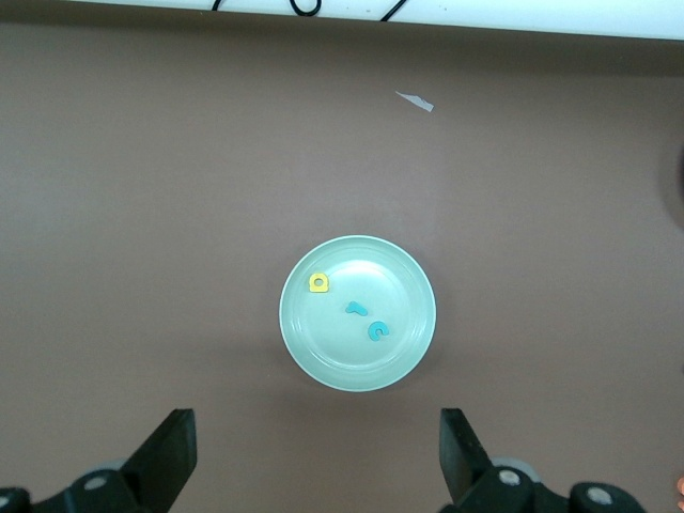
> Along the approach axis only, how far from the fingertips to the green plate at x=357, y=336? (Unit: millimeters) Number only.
372
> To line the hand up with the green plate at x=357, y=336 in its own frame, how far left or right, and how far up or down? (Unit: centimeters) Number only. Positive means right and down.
2.5, 6.8
